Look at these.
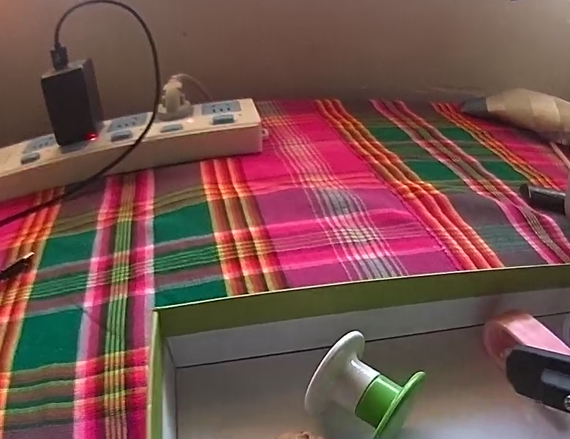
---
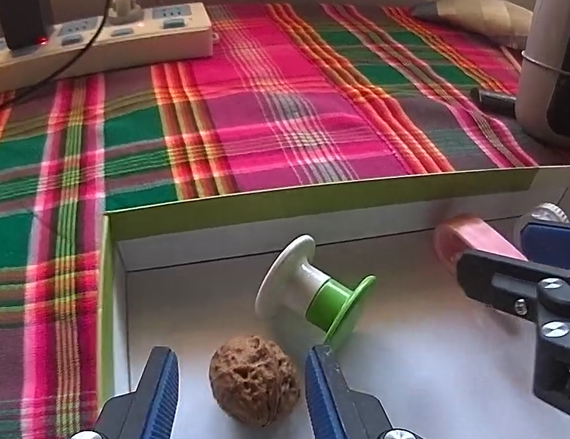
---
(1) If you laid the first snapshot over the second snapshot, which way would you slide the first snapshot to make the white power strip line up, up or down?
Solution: Up
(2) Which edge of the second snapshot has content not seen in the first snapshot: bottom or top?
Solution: Bottom
